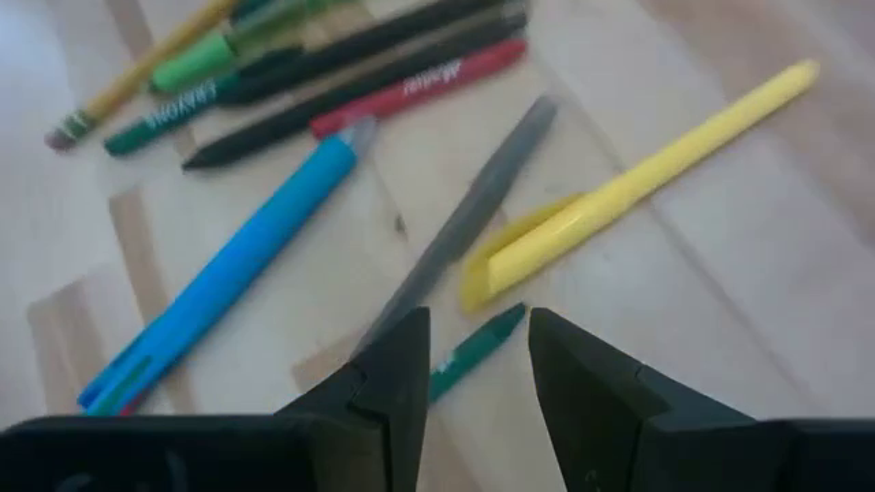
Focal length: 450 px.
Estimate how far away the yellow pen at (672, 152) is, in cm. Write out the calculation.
True size: about 14.0 cm
Endpoints: (459, 288), (816, 62)
Size in the image = sqrt((816 - 459)^2 + (288 - 62)^2) = 423 px
Depth = focal length * true size / size in the image = 450 * 14.0 / 423 = 14.9 cm
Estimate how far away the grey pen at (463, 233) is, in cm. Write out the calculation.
True size: about 1.1 cm
Endpoints: (447, 222), (474, 241)
Size in the image = sqrt((474 - 447)^2 + (241 - 222)^2) = 33 px
Depth = focal length * true size / size in the image = 450 * 1.1 / 33 = 15.0 cm
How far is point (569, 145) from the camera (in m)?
0.156
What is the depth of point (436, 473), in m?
0.133
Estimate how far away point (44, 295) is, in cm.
17.2
